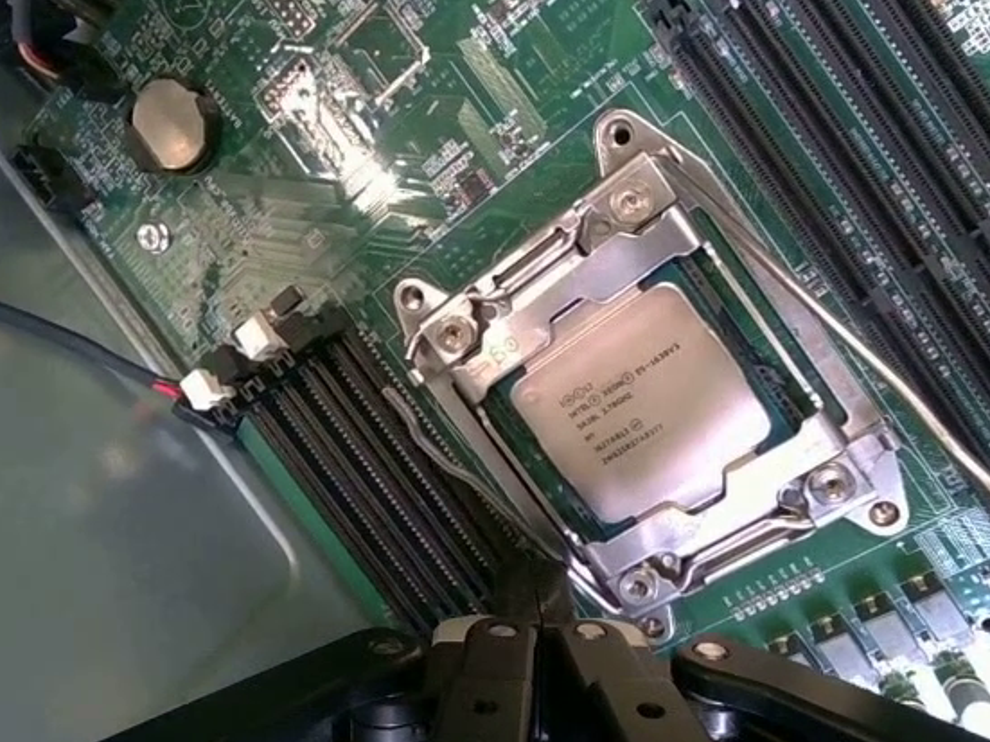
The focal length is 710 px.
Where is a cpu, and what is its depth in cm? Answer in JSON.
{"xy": [642, 403], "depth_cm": 14.7}
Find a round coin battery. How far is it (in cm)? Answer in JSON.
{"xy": [173, 124], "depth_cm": 16.3}
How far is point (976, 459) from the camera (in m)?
0.14
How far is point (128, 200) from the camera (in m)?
0.18
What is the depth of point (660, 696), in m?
0.09
